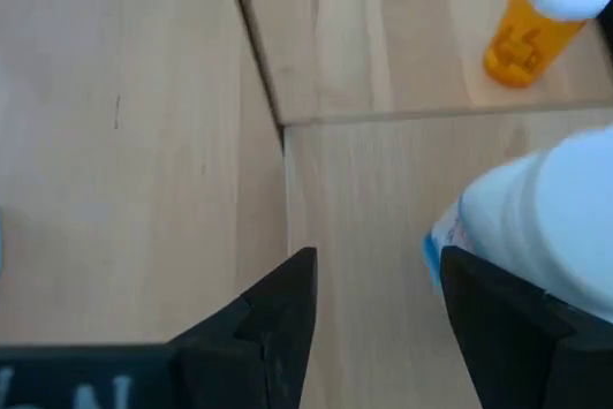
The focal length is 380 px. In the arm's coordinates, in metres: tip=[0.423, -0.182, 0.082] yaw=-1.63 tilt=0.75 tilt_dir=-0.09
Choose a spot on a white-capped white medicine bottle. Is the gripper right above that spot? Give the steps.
White-capped white medicine bottle: pixel (596, 225)
Where the gripper would land: (371, 290)
Offset right in the image: about 0.039 m
Offset up in the image: about 0.000 m
Image right, in the arm's axes = (cos(yaw), sin(yaw)) = (cos(-1.63), sin(-1.63)) = (-0.059, -0.998)
Image up, in the arm's axes = (-sin(yaw), cos(yaw)) = (0.998, -0.059)
Move = offset right * image right + offset up * image up = 0.039 * (-0.059, -0.998) + 0.000 * (0.998, -0.059) = (-0.002, -0.039) m
Target = tip + move = (0.423, -0.182) + (-0.002, -0.039) = (0.421, -0.221) m
Distance to move = sqrt((-0.002)^2 + (-0.039)^2) = 0.039 m
Lined up (within 0.02 m)? 0.039 >= 0.02, so no
